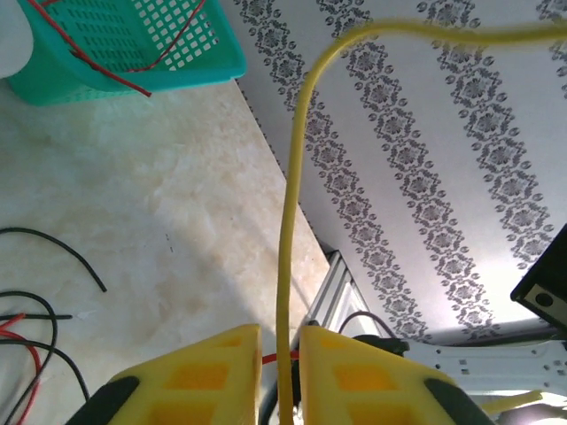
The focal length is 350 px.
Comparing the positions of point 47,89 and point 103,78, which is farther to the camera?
point 47,89

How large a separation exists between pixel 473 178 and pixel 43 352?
639 mm

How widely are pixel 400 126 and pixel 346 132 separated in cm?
9.5

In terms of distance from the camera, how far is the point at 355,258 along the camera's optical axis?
0.745m

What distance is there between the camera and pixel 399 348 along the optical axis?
408mm

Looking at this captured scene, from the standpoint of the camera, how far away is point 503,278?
64.7 cm

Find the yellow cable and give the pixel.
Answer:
[288, 220]

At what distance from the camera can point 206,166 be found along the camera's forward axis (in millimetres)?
474

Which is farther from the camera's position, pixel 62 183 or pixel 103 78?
pixel 62 183

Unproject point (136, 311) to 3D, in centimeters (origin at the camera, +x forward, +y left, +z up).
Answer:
(32.0, 13.0, -8.8)

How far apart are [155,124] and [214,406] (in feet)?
1.347

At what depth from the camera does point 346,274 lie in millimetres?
751

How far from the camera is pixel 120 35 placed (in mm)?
410

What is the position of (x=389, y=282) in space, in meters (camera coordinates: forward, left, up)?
(0.737, -0.237, -0.143)

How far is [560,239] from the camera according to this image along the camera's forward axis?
0.137 m

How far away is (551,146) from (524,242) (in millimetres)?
170

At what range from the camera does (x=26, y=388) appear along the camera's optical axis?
23.4 centimetres

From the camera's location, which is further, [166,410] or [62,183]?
[62,183]
